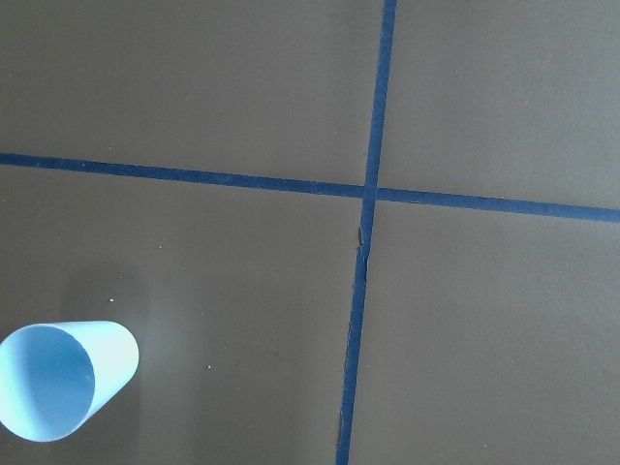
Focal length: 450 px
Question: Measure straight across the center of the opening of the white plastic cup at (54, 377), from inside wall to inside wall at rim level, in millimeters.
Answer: around 71 millimetres

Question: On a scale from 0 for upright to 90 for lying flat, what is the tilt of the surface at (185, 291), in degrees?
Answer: around 90 deg

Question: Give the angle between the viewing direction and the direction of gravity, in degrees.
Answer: around 5 deg

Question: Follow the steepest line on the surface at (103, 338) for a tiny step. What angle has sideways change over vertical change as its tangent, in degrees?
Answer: around 7 deg

